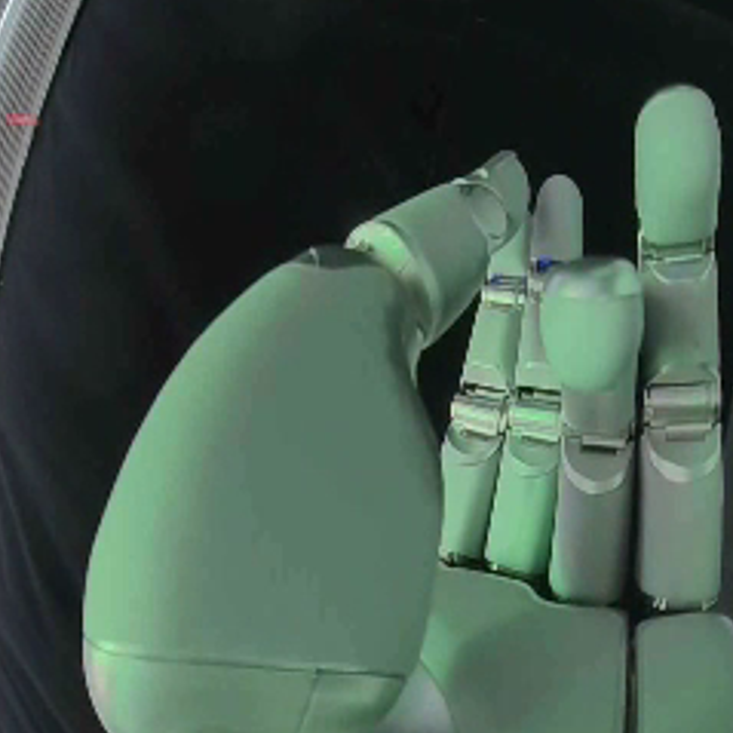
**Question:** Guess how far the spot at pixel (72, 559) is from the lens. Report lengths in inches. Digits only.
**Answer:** 34.6

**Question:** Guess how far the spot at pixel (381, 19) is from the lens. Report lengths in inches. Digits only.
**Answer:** 24.2

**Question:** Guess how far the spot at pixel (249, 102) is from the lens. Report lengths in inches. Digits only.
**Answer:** 27.6

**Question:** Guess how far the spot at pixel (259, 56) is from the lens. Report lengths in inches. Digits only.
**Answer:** 27.5

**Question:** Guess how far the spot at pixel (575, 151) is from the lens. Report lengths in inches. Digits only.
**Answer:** 20.1

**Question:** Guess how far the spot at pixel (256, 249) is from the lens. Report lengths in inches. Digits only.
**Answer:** 27.0

